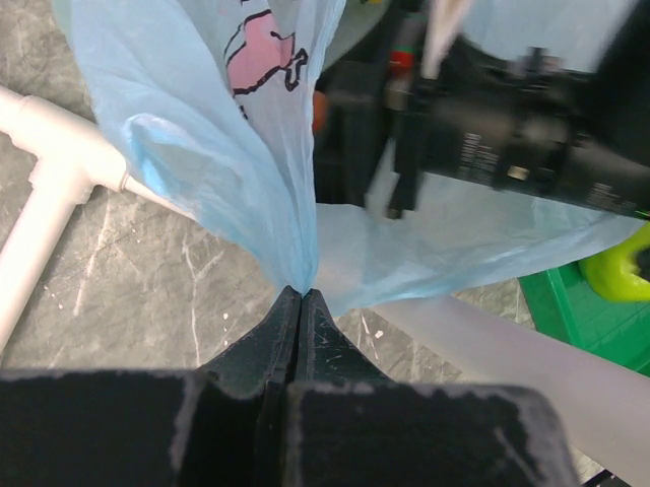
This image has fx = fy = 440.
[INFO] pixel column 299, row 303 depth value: 12.5 centimetres
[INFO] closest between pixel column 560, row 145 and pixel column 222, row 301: pixel column 560, row 145
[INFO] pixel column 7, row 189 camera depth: 28.0 centimetres
